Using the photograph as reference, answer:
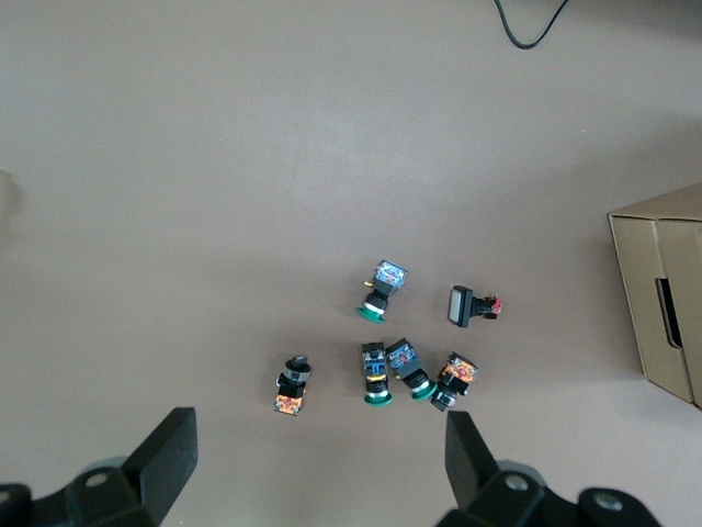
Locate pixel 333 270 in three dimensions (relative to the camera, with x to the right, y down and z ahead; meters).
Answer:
(-0.027, 0.007, 0.572)

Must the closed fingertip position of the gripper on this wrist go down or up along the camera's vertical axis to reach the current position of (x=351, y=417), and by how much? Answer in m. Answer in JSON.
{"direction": "down", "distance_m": 0.157}

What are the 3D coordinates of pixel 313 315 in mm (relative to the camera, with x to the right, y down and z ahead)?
(-55, 69, 580)

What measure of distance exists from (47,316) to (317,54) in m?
0.505

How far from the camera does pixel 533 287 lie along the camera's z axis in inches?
22.77

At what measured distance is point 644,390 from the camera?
0.601 meters

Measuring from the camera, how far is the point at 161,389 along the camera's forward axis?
593mm

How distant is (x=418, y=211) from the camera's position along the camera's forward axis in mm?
563

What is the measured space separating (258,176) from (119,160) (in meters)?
0.183

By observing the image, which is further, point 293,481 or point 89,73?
point 293,481

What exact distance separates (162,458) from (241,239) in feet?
1.514

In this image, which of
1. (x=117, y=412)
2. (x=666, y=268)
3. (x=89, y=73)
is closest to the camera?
(x=666, y=268)

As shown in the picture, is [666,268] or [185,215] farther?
[185,215]

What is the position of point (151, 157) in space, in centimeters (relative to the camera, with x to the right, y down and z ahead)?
(-26.3, -14.0, 54.9)

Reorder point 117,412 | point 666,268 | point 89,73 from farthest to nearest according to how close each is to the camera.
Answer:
1. point 117,412
2. point 89,73
3. point 666,268

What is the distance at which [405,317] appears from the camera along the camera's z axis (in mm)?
582

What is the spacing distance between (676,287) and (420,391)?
32.2 centimetres

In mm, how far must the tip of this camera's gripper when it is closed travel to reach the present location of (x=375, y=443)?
486

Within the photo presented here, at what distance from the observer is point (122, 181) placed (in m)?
0.553

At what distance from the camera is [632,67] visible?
0.540m

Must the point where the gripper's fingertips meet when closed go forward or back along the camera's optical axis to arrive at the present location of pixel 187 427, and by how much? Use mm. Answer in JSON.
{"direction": "back", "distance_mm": 22}

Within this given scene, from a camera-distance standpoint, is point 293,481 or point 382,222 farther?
point 293,481

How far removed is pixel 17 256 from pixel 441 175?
22.72 inches

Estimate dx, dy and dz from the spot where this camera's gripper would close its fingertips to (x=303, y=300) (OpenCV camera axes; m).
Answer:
(-0.058, -0.012, 0.414)

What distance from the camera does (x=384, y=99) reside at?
1.781 ft

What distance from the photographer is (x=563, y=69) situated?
0.540 m

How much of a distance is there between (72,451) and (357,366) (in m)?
0.428
